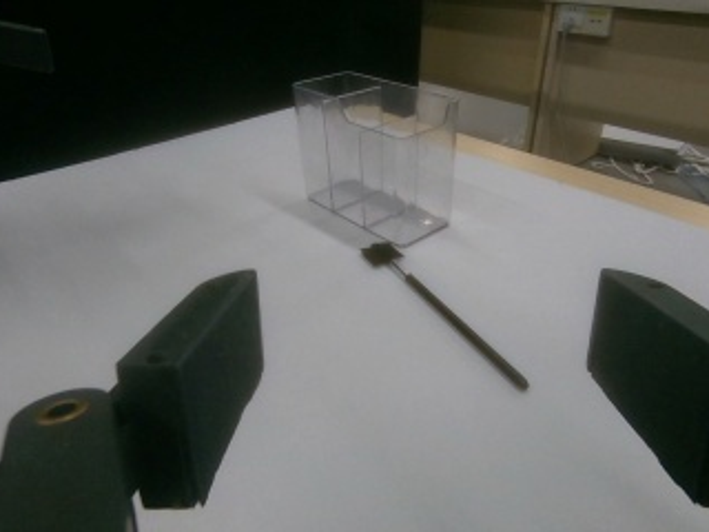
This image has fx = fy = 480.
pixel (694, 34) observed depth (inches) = 51
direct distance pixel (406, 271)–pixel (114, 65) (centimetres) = 77
